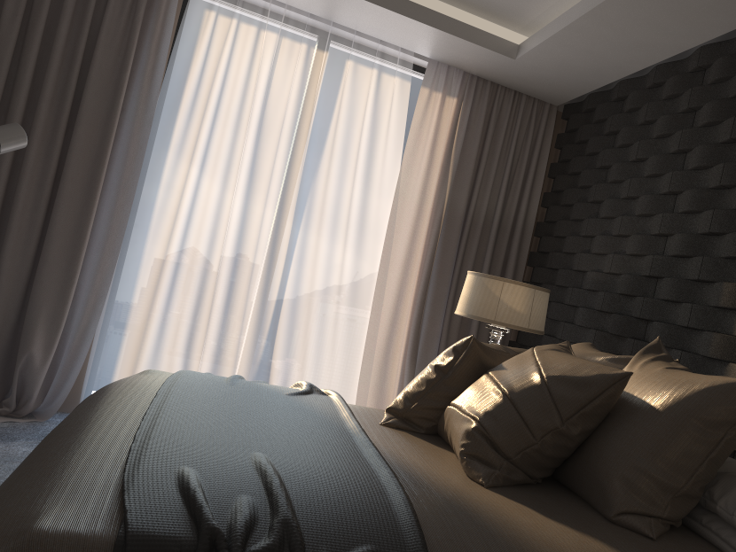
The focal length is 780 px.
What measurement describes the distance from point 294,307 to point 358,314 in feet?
1.31

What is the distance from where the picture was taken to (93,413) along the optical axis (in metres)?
2.25

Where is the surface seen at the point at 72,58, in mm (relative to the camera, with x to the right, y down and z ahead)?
(-1506, -1123, 4222)

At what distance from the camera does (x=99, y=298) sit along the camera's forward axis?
4312 mm

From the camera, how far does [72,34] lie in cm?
424

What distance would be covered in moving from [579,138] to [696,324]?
1.93 meters

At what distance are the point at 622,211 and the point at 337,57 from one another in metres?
1.94

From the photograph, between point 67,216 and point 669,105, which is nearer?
point 669,105

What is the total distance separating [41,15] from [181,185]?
1059mm

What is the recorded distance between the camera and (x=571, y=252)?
4.41 metres

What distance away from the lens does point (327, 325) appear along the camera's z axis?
4.79 metres

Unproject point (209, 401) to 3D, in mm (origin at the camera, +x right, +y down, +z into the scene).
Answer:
(-466, 375, 2400)

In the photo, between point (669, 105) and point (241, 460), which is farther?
point (669, 105)

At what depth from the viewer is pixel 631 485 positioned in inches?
77.9

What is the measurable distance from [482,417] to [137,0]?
321 centimetres

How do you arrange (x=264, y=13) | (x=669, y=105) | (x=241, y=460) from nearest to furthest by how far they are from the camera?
(x=241, y=460)
(x=669, y=105)
(x=264, y=13)

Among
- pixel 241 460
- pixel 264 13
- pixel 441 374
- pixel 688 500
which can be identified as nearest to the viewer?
pixel 241 460

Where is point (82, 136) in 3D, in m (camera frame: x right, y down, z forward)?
(-1.45, -0.71, 4.20)

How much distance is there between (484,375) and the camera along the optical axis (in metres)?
2.43

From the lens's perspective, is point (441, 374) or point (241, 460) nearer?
point (241, 460)

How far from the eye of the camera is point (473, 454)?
2157 millimetres

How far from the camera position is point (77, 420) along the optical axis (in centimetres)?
220

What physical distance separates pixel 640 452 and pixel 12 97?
3.53 meters
